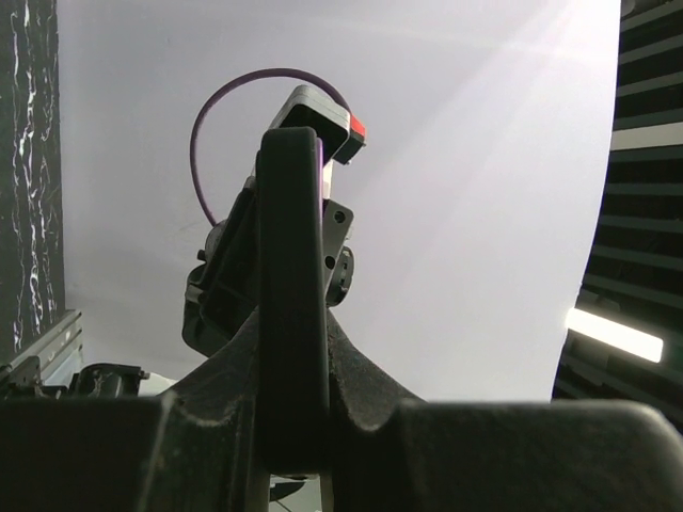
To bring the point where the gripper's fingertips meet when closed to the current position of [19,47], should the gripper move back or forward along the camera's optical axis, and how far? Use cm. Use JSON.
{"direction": "forward", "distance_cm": 36.0}

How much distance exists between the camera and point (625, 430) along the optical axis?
0.035m

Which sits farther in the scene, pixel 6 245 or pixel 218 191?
pixel 218 191

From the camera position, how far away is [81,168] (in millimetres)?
699

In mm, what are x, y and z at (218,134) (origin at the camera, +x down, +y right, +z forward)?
(-199, -203, 744)

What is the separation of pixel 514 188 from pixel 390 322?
0.337 metres

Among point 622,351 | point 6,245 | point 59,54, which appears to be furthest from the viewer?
point 622,351

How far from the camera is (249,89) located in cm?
74.4

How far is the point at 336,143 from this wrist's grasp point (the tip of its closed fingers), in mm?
179

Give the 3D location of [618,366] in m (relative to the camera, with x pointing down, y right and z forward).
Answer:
(0.577, 1.438, 2.512)

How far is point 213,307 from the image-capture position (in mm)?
266

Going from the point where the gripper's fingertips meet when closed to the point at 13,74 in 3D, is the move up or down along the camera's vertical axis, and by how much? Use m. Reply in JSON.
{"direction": "up", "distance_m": 0.229}

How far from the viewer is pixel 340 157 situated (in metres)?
0.312

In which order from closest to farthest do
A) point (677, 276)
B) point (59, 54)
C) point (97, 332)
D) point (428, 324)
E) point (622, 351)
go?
point (59, 54) < point (97, 332) < point (428, 324) < point (677, 276) < point (622, 351)

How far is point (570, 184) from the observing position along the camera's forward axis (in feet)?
2.945

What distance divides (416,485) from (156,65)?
802 mm

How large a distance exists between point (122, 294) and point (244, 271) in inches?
22.43

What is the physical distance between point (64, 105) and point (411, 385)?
0.779 metres

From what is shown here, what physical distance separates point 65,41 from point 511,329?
3.040 ft

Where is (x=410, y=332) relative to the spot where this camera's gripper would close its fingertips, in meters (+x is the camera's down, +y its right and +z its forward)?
(0.125, 0.144, 0.737)

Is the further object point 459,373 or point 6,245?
point 459,373

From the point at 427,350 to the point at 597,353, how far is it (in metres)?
2.167

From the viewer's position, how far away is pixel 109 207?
0.719m

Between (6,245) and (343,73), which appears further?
(343,73)

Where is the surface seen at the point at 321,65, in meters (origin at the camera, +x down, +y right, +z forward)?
(-0.316, -0.034, 0.766)

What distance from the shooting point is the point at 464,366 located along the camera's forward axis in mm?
925

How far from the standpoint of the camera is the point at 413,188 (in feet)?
2.739
